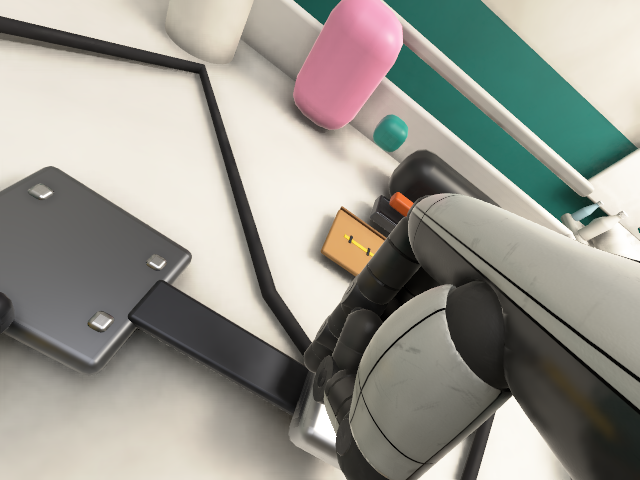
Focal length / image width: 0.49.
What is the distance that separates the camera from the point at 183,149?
397mm

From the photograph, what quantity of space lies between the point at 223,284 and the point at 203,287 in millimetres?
20

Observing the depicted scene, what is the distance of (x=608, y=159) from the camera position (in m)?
1.63

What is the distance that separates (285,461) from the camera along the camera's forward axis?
10.68 inches

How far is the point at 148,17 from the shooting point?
0.51m

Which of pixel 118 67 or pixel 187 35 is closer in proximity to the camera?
pixel 118 67

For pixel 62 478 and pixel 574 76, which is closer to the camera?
pixel 62 478

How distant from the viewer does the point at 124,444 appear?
0.739 ft

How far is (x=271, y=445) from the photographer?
0.894 feet

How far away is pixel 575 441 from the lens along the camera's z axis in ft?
0.22

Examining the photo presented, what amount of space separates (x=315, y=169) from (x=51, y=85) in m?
0.33

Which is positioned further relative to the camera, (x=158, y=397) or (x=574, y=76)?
(x=574, y=76)

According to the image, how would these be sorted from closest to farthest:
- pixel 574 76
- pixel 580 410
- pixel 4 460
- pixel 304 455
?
1. pixel 580 410
2. pixel 4 460
3. pixel 304 455
4. pixel 574 76

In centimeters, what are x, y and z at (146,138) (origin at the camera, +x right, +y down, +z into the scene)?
(-20.0, -11.7, 37.7)

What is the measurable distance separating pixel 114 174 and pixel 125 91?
0.448 feet

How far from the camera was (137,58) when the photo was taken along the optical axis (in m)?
0.43

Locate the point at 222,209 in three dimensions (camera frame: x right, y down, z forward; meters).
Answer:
(-0.113, -0.035, 0.379)

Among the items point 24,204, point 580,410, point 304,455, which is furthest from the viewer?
point 304,455

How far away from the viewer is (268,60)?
2.067 ft

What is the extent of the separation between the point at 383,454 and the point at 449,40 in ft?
5.93

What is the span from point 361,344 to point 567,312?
10.7cm

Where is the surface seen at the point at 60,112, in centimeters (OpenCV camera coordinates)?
(-26.8, -13.2, 33.8)

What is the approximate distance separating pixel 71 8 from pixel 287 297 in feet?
1.55
